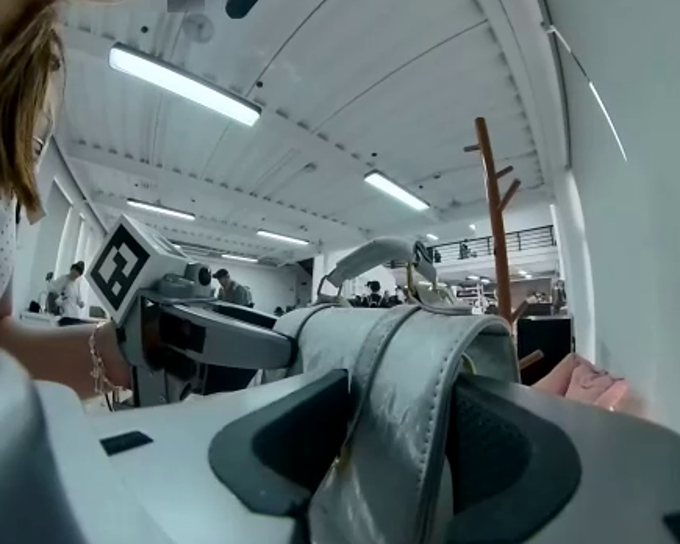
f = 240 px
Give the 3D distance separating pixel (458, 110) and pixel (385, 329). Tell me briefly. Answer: 2.73m or so.
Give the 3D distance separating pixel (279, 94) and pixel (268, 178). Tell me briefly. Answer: 1.46m or so.
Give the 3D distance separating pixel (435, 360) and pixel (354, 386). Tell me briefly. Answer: 0.04m or so.
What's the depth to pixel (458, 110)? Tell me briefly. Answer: 1.91m.
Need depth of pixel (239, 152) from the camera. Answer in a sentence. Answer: I'd estimate 2.59m.
